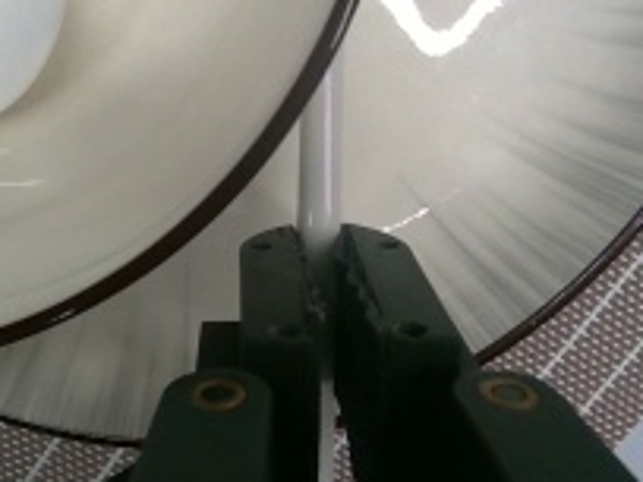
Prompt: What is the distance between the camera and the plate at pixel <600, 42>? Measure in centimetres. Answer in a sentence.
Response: The plate at pixel <600, 42> appears at a camera distance of 12.4 cm.

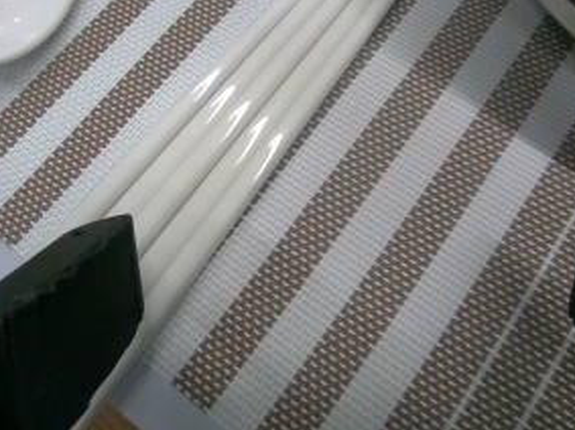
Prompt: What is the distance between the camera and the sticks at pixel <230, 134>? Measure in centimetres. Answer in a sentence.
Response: The sticks at pixel <230, 134> appears at a camera distance of 11.9 cm.

